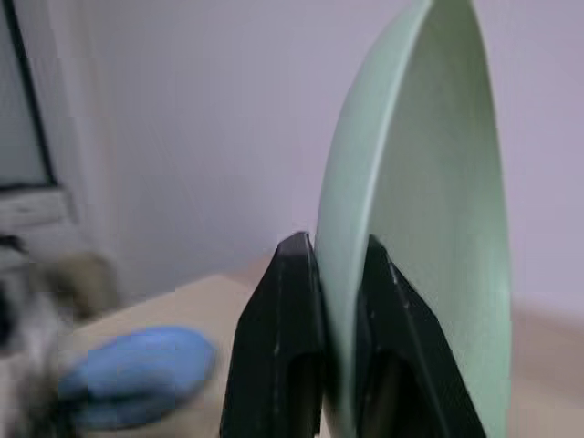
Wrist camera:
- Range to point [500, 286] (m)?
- roughly 0.196 metres
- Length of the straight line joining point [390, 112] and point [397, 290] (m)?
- roughly 0.031 metres
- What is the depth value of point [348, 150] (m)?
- roughly 0.069 metres
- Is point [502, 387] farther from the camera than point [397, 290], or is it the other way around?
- point [502, 387]
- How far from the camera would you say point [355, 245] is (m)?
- roughly 0.064 metres
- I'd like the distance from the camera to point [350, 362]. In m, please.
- roughly 0.063 metres
